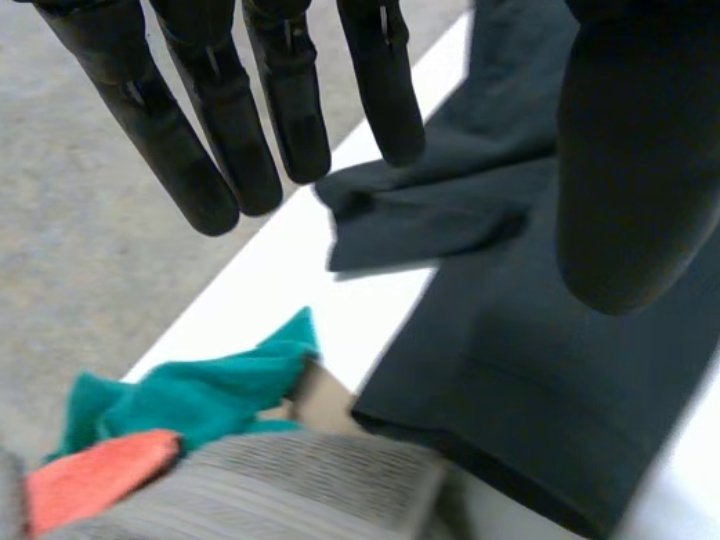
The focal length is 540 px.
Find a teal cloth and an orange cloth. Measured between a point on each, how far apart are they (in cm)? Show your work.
Teal cloth: pixel (209, 401), depth ≈ 31.9 cm
Orange cloth: pixel (83, 484), depth ≈ 27.3 cm
Difference across the image ≈ 6.0 cm
Depth difference = 31.9 - 27.3 = 4.6 cm
Straight-line distance = √(difference across the image² + depth difference²) = √(6.0² + 4.6²) = 7.6 cm
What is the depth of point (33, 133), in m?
0.55
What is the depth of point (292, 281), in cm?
53.0
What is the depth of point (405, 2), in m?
0.72
